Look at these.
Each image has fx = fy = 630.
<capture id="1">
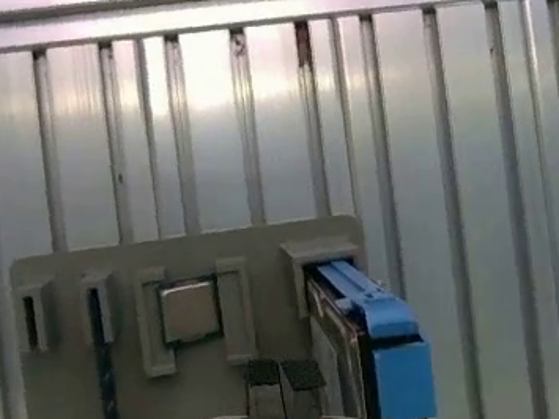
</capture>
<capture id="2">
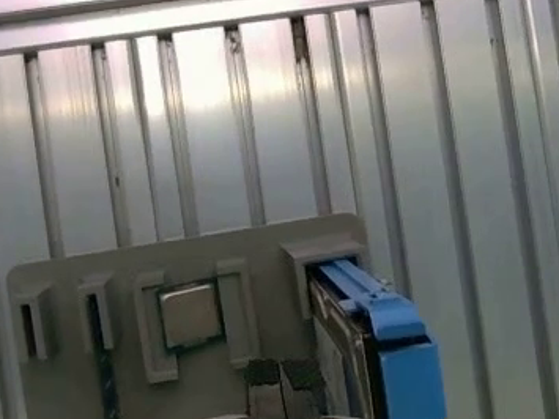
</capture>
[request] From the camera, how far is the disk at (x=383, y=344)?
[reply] 8.4 in.
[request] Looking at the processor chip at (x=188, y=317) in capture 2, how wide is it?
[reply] 1.3 in.
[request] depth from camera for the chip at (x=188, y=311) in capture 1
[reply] 14.1 in.
